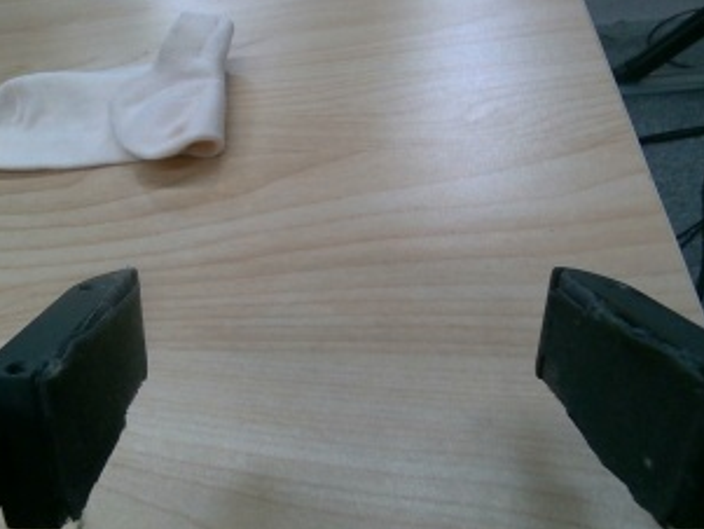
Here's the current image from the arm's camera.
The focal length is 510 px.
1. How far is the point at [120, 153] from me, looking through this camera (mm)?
206mm
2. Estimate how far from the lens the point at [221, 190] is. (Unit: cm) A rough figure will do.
18cm
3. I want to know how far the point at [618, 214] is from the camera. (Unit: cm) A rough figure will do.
16cm
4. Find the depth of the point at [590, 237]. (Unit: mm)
151mm
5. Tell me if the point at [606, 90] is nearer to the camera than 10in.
yes
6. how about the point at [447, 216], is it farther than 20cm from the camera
no
